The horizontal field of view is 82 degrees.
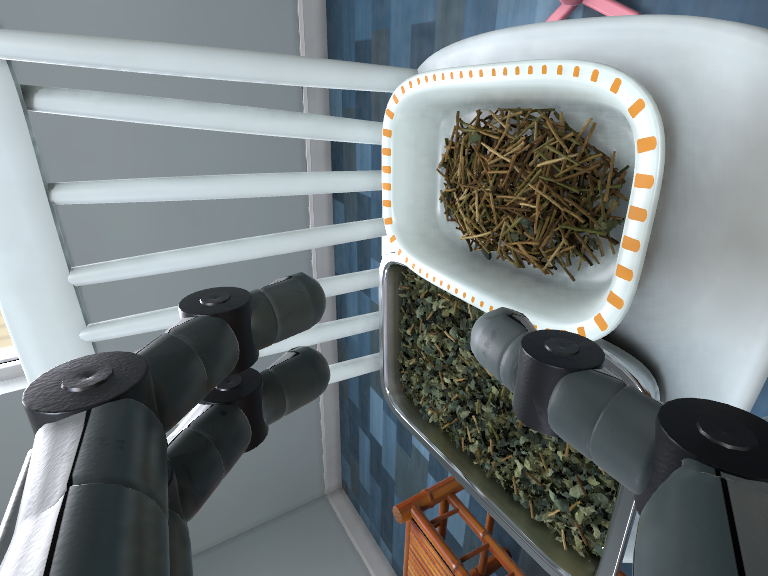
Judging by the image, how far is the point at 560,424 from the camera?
0.307 feet

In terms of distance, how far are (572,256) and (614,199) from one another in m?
0.05

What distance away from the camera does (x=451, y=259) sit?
425 mm

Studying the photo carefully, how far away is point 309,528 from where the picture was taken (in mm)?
2278

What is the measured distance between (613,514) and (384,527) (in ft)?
6.59

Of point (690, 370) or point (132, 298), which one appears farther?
point (132, 298)

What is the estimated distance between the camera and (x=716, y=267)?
26.2cm

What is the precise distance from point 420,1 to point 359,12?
1.057 feet

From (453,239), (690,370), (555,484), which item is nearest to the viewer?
(690,370)

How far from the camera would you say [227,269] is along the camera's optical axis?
5.595 feet

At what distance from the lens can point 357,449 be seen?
216.0 cm

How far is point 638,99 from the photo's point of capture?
228 mm

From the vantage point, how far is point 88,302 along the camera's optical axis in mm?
1498

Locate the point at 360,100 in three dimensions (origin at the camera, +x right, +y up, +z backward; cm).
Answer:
(-7.7, 61.7, -146.1)

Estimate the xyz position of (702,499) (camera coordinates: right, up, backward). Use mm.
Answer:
(45, -30, -62)

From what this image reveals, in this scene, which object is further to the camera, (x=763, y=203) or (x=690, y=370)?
(x=690, y=370)

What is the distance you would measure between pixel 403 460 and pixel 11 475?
1.41 m

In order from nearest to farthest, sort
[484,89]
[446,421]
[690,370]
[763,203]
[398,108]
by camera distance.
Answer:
1. [763,203]
2. [690,370]
3. [484,89]
4. [398,108]
5. [446,421]

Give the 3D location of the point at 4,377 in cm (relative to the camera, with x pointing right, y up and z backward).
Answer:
(-130.3, -30.7, -152.5)

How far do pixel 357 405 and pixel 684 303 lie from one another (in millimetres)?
1864

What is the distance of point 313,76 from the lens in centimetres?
42.8

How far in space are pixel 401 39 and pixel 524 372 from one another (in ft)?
4.29
